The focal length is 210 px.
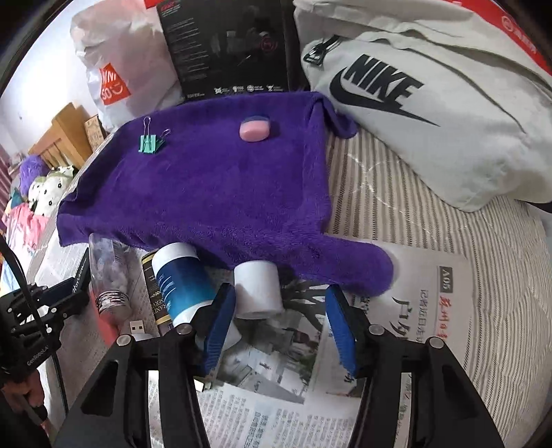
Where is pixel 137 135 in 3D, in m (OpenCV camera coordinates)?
(-0.236, -0.163, 0.264)

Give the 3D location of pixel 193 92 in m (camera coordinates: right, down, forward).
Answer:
(-0.165, -0.270, 0.309)

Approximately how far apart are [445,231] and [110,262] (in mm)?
300

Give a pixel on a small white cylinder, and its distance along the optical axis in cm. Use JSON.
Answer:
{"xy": [257, 289], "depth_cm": 11.7}

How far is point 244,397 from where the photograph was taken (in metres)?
0.106

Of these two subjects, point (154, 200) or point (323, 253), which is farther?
point (154, 200)

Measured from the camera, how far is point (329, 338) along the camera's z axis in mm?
121

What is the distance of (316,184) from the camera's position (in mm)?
141

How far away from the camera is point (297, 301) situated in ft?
0.448

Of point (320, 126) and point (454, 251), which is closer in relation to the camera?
point (454, 251)

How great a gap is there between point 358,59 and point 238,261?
236mm

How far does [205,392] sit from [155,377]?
0.134ft

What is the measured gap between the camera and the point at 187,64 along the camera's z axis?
0.834ft

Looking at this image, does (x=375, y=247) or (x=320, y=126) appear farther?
(x=320, y=126)

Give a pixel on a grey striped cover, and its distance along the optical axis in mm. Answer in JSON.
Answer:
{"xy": [425, 221], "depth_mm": 159}

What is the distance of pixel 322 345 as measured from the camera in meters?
0.119

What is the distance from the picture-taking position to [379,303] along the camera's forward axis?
126 millimetres

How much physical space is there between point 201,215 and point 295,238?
9.9cm

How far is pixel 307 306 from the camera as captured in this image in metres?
0.134
